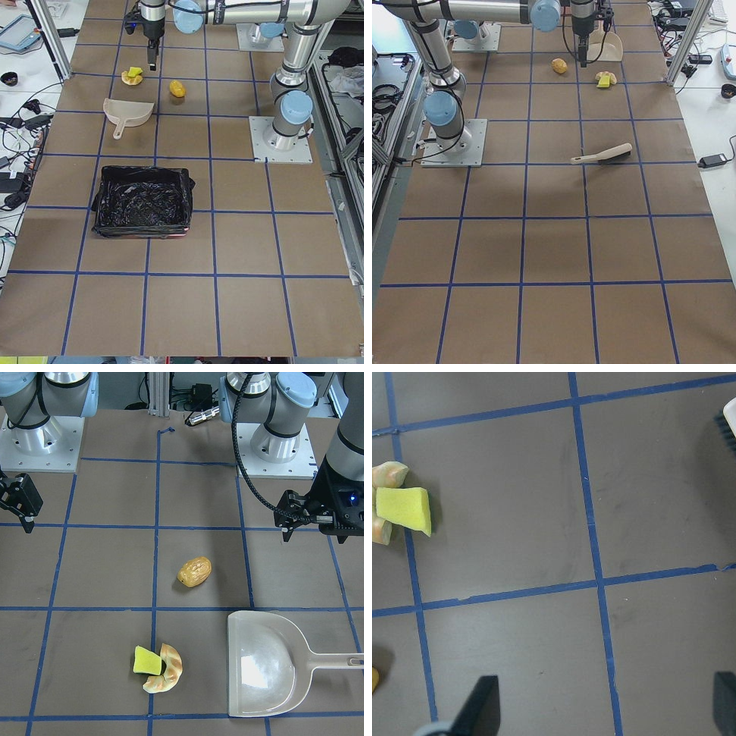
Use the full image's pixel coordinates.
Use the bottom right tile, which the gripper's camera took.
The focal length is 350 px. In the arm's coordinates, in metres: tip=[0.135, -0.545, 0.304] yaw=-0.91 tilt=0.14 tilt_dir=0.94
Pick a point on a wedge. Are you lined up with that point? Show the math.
Wedge: pixel (403, 509)
Going straight down, the gripper lands at: (597, 606)
Error right in the picture ~ -0.244 m
Error up in the picture ~ 0.129 m
Picture right, in the arm's axes = (cos(yaw), sin(yaw)) = (cos(-0.91), sin(-0.91)) = (0.614, -0.790)
Picture up, in the arm's axes = (-sin(yaw), cos(yaw)) = (0.790, 0.614)
Move = error right * picture right + error up * picture up = -0.244 * (0.614, -0.790) + 0.129 * (0.790, 0.614) = (-0.048, 0.272) m
New position = tip + move = (0.135, -0.545) + (-0.048, 0.272) = (0.087, -0.273) m
Distance to move = sqrt((-0.048)**2 + 0.272**2) = 0.276 m
Lined up (within 0.02 m)? 0.276 >= 0.02, so no
